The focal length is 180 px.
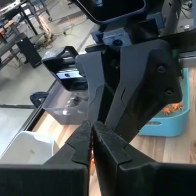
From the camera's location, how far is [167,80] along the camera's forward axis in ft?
0.394

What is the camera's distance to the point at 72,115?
0.492 metres

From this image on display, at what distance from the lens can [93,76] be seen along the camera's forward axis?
0.441 ft

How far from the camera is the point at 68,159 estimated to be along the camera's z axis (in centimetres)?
6.1

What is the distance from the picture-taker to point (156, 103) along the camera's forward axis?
13.0cm

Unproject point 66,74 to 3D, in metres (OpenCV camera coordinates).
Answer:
(-0.033, -0.025, 0.184)

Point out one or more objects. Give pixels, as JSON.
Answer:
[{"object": "orange trinket", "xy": [92, 164]}]

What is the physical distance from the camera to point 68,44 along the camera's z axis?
3528 mm

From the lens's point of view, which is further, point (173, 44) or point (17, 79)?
point (17, 79)

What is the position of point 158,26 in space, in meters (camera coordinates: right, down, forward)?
(0.041, -0.049, 0.126)

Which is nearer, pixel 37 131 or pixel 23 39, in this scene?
pixel 37 131

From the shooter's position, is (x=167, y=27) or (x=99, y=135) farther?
(x=167, y=27)

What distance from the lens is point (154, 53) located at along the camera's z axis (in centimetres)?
10.8

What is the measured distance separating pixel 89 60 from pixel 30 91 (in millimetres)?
2845

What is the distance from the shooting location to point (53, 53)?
0.173m

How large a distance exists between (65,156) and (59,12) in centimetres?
605.1

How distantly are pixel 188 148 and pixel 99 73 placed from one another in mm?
306

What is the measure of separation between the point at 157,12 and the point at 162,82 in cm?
4.8
